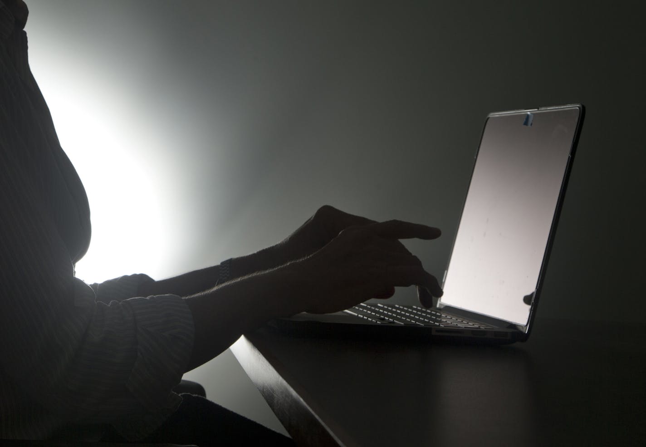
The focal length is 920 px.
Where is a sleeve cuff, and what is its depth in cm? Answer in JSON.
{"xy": [158, 358], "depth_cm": 74.8}
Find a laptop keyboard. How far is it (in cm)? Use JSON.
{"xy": [409, 316], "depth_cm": 98.6}
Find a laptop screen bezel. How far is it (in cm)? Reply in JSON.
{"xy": [551, 228], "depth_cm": 93.2}
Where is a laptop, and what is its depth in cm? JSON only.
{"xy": [486, 241], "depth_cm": 105.4}
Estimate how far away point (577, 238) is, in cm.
113.1
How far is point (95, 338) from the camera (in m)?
0.735
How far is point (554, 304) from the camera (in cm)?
115.4
